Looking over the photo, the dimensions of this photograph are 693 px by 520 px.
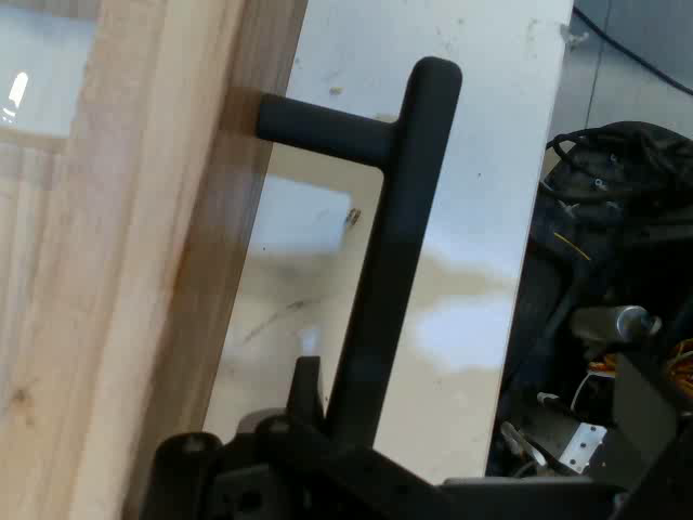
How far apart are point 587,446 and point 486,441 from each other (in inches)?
11.32

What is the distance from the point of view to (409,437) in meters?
0.264

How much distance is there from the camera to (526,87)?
0.270 metres

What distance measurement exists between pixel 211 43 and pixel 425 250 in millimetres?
143

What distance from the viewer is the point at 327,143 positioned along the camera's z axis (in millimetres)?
199

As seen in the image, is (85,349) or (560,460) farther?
(560,460)

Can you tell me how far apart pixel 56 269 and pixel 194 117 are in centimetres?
4.5

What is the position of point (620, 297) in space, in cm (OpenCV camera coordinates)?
(26.3, 3.7, 63.5)

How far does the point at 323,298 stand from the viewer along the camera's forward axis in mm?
265

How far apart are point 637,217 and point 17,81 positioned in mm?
580

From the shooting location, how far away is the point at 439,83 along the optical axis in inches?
7.71

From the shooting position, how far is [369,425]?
0.189 meters

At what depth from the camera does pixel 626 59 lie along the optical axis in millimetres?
870

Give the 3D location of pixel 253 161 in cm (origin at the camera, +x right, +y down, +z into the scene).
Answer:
(-3.1, -3.2, 21.6)

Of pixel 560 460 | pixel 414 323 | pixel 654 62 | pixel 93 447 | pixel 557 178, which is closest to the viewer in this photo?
pixel 93 447

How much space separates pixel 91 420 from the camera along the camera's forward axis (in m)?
0.146

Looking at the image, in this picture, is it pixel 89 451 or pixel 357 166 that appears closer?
pixel 89 451

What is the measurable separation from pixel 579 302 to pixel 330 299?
473 mm

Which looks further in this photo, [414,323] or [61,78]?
[414,323]

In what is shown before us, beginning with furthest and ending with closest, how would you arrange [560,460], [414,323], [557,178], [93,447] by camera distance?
1. [557,178]
2. [560,460]
3. [414,323]
4. [93,447]

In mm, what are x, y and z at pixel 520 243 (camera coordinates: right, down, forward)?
(71, -7, 268)

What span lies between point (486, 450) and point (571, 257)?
1.494 ft

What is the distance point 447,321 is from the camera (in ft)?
0.873
